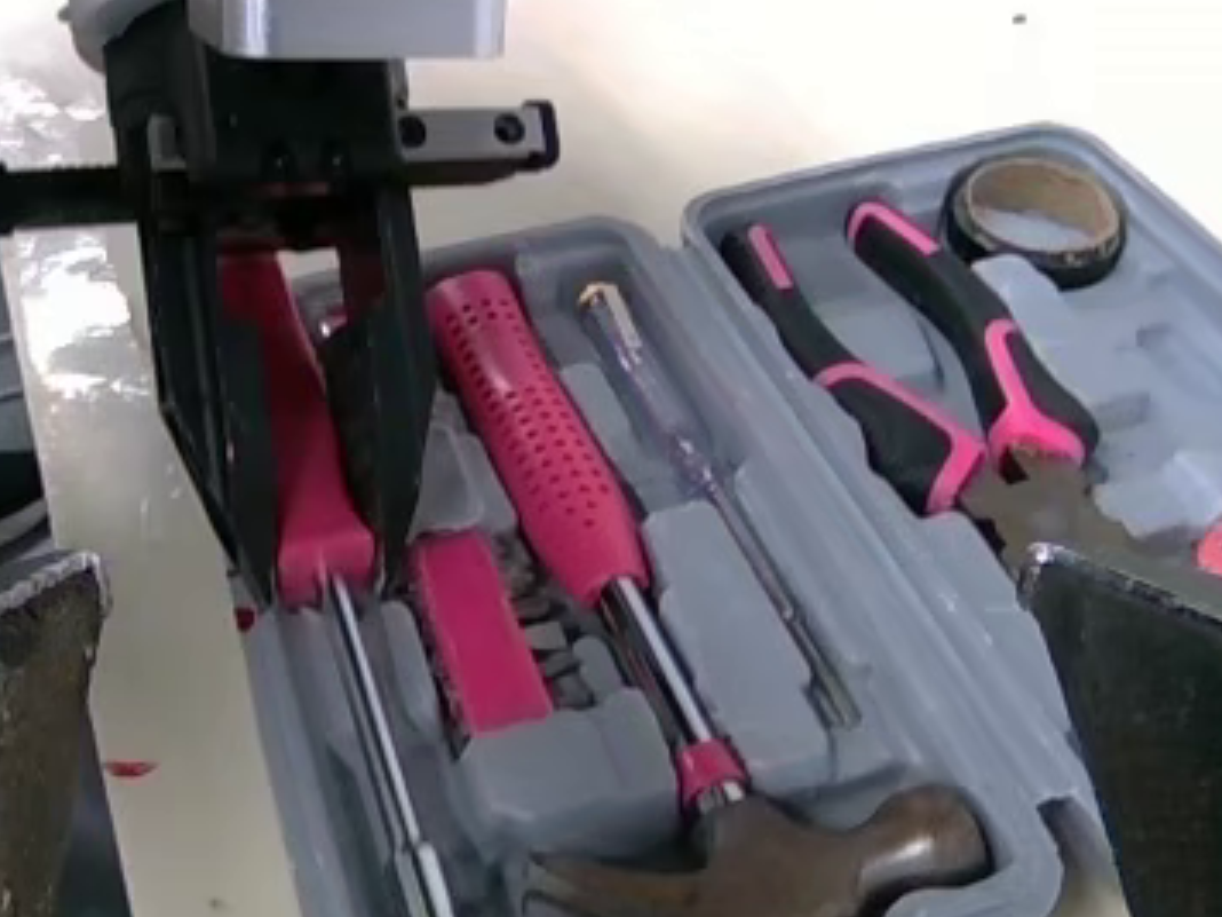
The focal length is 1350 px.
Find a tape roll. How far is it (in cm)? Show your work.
Location: (1031, 207)
Edges: (954, 187), (1124, 241)
Size in pixels = √((1124 − 954)² + (241 − 187)²) = 178 px
True size ≈ 4.2 cm
Depth = focal length × true size / size in pixels = 1350 × 4.2 / 178 = 31.9 cm
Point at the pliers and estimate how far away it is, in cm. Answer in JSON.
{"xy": [1007, 386], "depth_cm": 28.6}
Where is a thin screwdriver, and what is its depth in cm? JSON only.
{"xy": [712, 496], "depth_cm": 28.1}
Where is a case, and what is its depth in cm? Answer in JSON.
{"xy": [544, 795], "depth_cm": 23.1}
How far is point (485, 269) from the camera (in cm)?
32.8
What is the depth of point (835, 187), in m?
0.340
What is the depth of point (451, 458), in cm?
28.4
